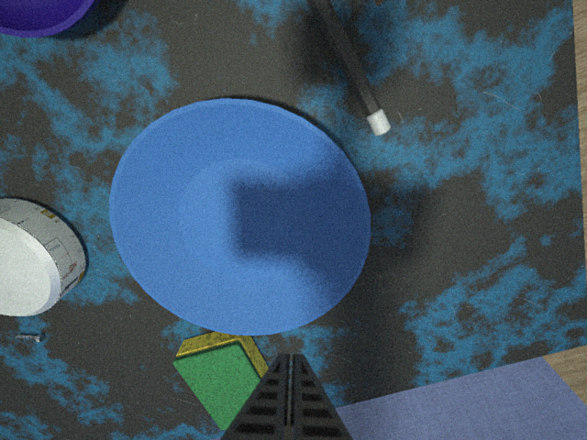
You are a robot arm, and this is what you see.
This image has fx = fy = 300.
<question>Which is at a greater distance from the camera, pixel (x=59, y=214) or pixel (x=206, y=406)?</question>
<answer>pixel (x=206, y=406)</answer>
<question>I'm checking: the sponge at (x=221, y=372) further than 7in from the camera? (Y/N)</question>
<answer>Y</answer>
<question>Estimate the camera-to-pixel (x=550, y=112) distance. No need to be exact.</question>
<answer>7in</answer>
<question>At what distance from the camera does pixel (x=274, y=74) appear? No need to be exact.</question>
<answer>7in</answer>
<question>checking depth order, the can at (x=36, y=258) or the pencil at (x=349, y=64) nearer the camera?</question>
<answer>the pencil</answer>
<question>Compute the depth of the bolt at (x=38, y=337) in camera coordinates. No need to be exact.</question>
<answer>10in</answer>
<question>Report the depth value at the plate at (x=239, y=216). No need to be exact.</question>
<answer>8in</answer>
